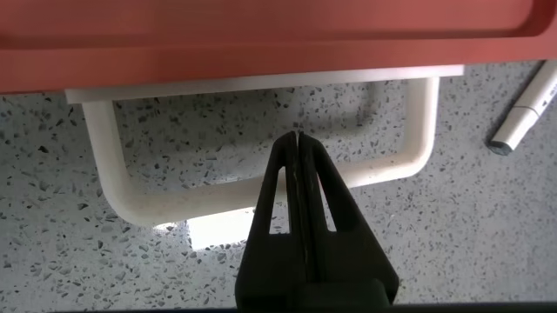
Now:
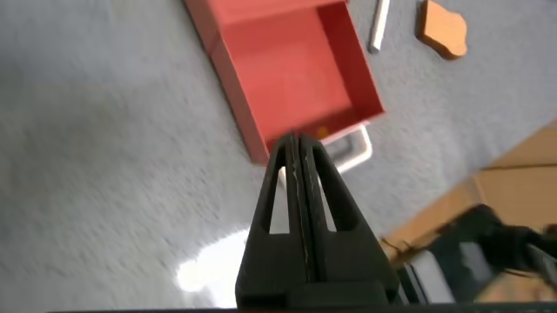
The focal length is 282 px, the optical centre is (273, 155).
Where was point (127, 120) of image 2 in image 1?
out of view
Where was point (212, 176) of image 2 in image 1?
out of view
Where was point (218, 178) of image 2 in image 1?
out of view
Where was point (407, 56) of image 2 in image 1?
[552, 164]
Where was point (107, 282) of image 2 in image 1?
out of view
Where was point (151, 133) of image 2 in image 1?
out of view
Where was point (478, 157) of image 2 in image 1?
out of view
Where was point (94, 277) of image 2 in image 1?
out of view
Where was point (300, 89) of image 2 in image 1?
hidden
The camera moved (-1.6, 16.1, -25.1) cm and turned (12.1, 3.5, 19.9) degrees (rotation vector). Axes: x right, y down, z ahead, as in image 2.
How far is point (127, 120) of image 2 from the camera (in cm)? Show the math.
Match in image 1: out of view, so can't triangulate
Depth by eye ≈ 32.1 cm
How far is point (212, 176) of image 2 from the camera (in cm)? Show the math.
Match in image 1: out of view, so can't triangulate
Depth by eye ≈ 35.4 cm
